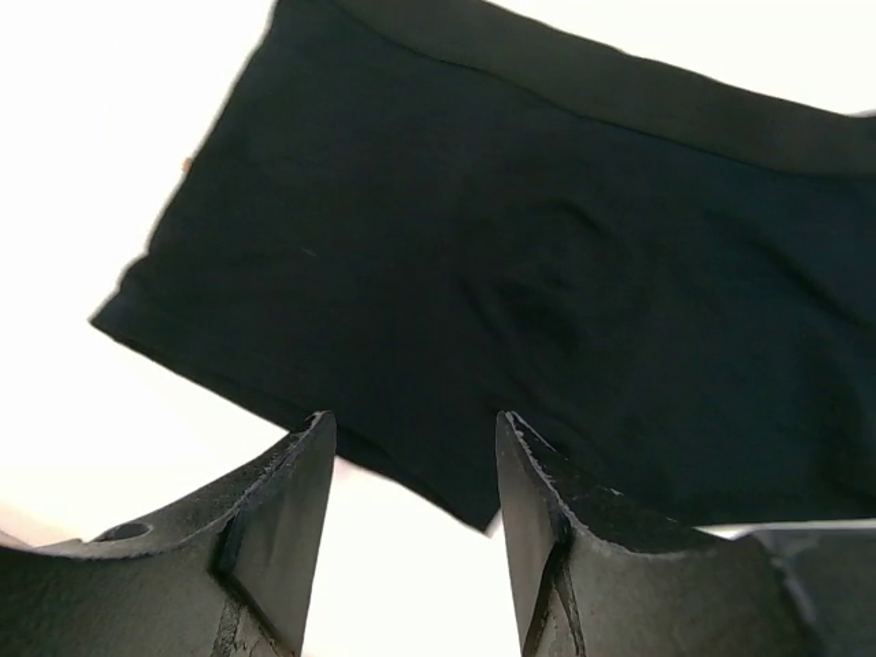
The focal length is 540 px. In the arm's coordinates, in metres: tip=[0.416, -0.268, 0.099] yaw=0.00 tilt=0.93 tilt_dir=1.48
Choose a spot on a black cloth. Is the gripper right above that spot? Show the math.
Black cloth: pixel (452, 212)
Spot straight below the gripper: (401, 404)
Gap right in the picture ≈ 0.021 m
Gap up in the picture ≈ 0.087 m
Picture right, in the arm's axes = (cos(yaw), sin(yaw)) = (cos(0.00), sin(0.00)) = (1.000, 0.000)
Picture up, in the arm's axes = (-sin(yaw), cos(yaw)) = (0.000, 1.000)
Move = gap right · picture right + gap up · picture up = 0.021 · (1.000, 0.000) + 0.087 · (0.000, 1.000) = (0.021, 0.087) m
Target = tip + move = (0.416, -0.268) + (0.021, 0.087) = (0.437, -0.181) m
Length of the move = √(0.021² + 0.087²) = 0.089 m
Lined up (within 0.02 m)? 0.089 ≥ 0.02, so no
